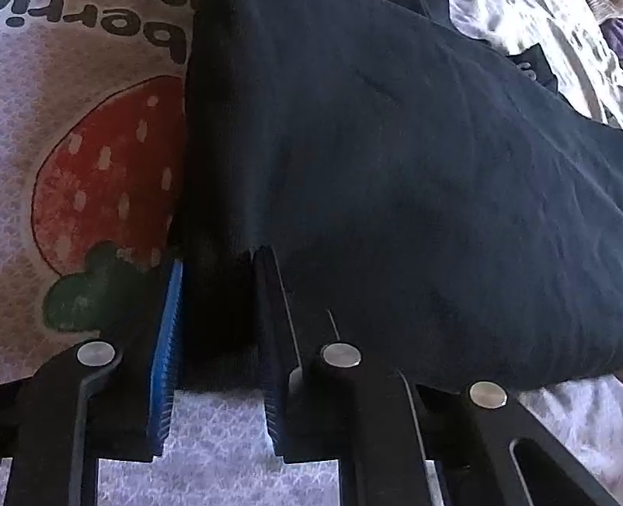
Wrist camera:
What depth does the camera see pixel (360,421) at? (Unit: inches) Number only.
2.8

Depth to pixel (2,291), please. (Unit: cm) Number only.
11.3

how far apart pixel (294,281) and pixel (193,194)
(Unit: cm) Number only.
3.8

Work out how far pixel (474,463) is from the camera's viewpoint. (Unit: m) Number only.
0.068

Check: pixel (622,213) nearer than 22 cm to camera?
No.

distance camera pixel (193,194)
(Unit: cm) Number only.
12.9

